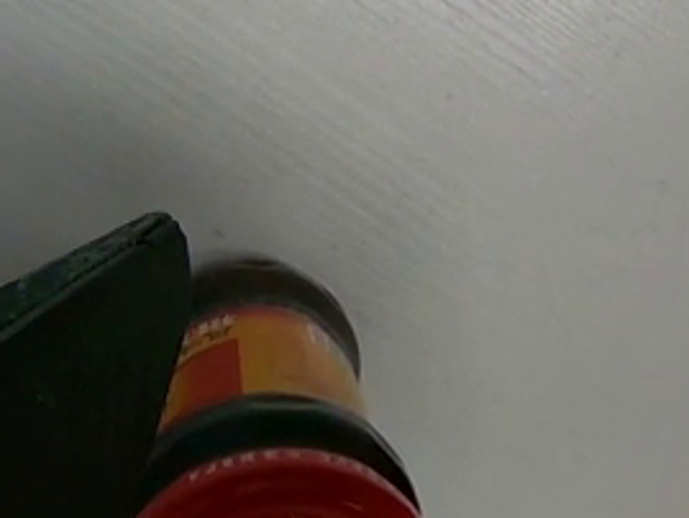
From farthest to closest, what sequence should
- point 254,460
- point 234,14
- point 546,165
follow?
1. point 546,165
2. point 234,14
3. point 254,460

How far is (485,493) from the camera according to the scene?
0.35 meters

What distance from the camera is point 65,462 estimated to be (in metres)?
0.12

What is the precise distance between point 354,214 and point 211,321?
6.4cm

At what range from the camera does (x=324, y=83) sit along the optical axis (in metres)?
0.30

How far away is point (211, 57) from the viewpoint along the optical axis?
0.977 feet

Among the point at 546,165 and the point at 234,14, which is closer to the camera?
the point at 234,14

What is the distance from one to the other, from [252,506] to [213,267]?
128 mm

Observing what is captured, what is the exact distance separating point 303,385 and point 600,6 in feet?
0.52

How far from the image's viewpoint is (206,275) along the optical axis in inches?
12.20

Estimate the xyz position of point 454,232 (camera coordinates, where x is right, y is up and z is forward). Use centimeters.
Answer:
(3.6, 0.9, 32.4)

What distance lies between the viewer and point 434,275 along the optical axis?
1.075 feet

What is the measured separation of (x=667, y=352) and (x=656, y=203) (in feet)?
0.18

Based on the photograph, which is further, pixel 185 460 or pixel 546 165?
pixel 546 165

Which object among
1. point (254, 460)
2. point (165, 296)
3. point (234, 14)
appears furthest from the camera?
point (234, 14)

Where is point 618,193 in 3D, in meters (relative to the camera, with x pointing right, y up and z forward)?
(0.091, 0.021, 0.328)

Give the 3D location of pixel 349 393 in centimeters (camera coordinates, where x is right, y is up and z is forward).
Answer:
(0.2, -3.2, 25.0)

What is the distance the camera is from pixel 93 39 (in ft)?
0.96

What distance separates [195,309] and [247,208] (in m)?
0.04

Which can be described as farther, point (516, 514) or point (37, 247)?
point (516, 514)

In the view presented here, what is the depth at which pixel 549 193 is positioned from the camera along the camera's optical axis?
0.33 metres

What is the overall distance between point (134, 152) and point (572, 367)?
0.16 m

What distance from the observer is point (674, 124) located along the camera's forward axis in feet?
1.06
